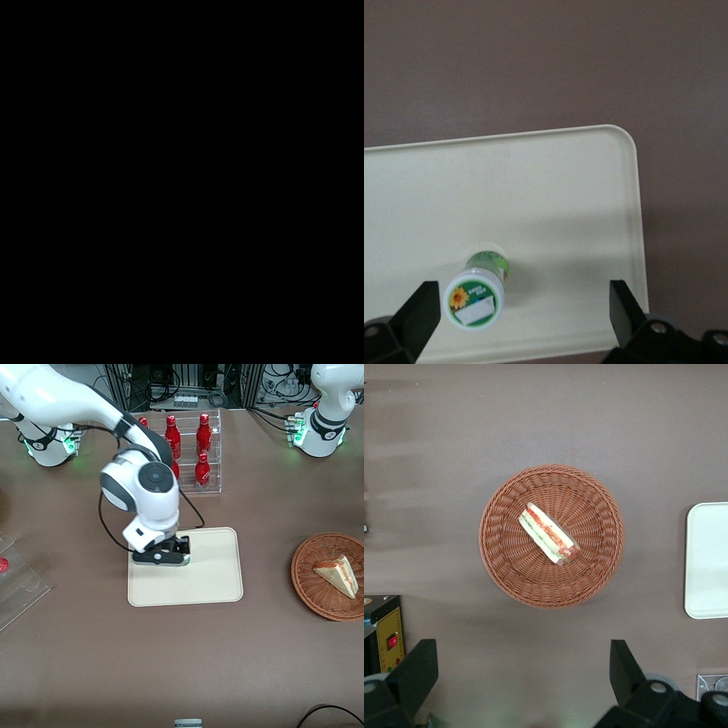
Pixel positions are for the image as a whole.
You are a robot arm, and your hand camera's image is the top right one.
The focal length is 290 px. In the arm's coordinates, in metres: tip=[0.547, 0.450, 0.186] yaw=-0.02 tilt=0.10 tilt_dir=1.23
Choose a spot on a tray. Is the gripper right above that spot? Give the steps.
Tray: at (449, 197)
Going straight down, the gripper lands at: (531, 222)
Error right in the picture ≈ -0.096 m
Error up in the picture ≈ 0.032 m
Picture right, in the arm's axes = (cos(yaw), sin(yaw)) = (cos(-0.02), sin(-0.02)) = (1.000, -0.020)
Picture up, in the arm's axes = (-sin(yaw), cos(yaw)) = (0.020, 1.000)
Move = error right × picture right + error up × picture up = -0.096 × (1.000, -0.020) + 0.032 × (0.020, 1.000) = (-0.095, 0.034) m
Target = tip + move = (0.547, 0.450) + (-0.095, 0.034) = (0.452, 0.484) m
Length of the move = √((-0.095)² + 0.034²) = 0.101 m
Lined up (within 0.02 m)? 0.101 ≥ 0.02, so no
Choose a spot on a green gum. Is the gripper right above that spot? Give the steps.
Green gum: at (475, 297)
Going straight down, the gripper lands at: (531, 222)
Error right in the picture ≈ -0.052 m
Error up in the picture ≈ -0.055 m
Picture right, in the arm's axes = (cos(yaw), sin(yaw)) = (cos(-0.02), sin(-0.02)) = (1.000, -0.020)
Picture up, in the arm's axes = (-sin(yaw), cos(yaw)) = (0.020, 1.000)
Move = error right × picture right + error up × picture up = -0.052 × (1.000, -0.020) + (-0.055) × (0.020, 1.000) = (-0.053, -0.054) m
Target = tip + move = (0.547, 0.450) + (-0.053, -0.054) = (0.494, 0.396) m
Length of the move = √((-0.053)² + (-0.054)²) = 0.076 m
Lined up (within 0.02 m)? 0.076 ≥ 0.02, so no
